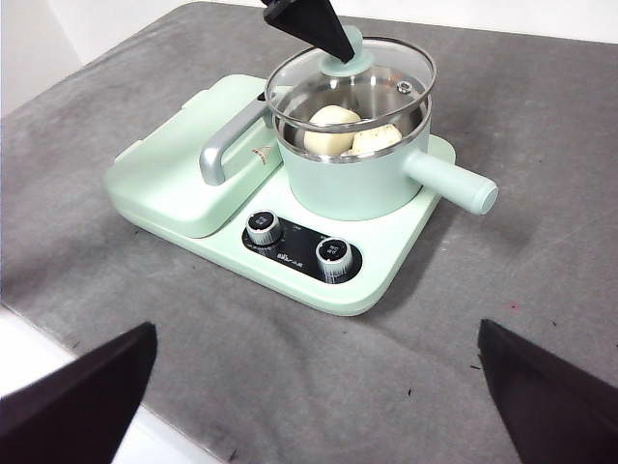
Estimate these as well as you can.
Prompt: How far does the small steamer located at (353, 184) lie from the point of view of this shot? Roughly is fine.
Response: 0.41 meters

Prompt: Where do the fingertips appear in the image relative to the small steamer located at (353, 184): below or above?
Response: below

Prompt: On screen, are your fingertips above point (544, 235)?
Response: no

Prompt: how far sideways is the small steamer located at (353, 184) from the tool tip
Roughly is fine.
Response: 0.03 meters right

